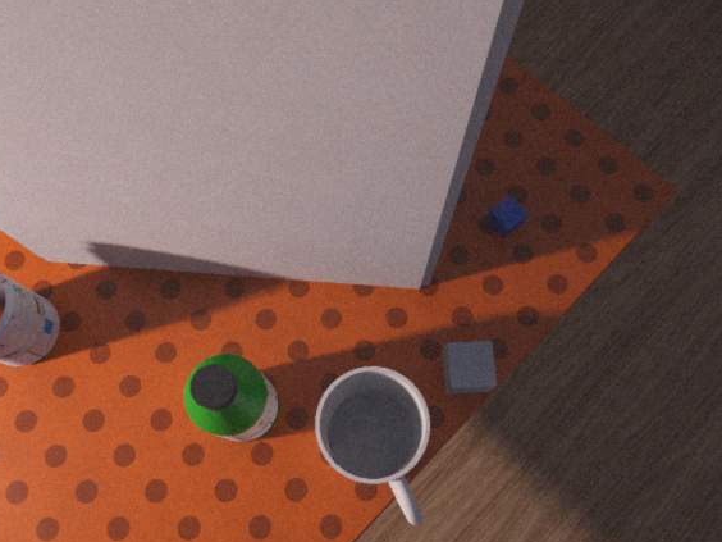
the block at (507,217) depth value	610mm.
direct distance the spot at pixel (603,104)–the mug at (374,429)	1172mm.
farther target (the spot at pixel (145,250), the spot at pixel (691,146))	The spot at pixel (691,146).
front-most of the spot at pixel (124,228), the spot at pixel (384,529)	The spot at pixel (124,228).
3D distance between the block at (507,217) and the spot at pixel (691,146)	1056mm.
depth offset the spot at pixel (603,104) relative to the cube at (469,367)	940mm.
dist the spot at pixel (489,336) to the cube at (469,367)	56mm.
